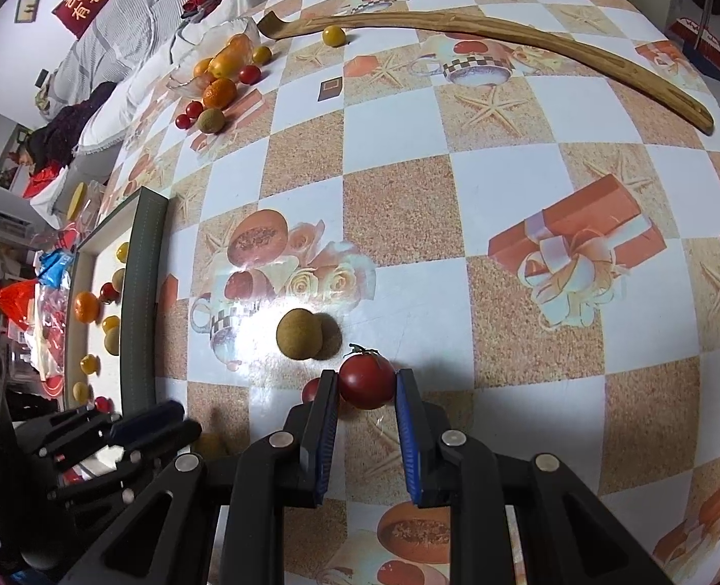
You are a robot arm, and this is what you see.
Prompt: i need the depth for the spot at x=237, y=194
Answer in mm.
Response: Around 220mm

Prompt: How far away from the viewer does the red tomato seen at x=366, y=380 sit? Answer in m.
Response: Around 0.110m

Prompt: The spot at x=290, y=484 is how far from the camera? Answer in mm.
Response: Around 67mm

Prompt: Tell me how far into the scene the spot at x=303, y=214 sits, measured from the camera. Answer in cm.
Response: Around 19.0cm

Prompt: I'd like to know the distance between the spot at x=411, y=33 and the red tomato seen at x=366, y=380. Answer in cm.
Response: Around 27.1cm

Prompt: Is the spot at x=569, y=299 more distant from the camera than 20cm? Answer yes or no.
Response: No

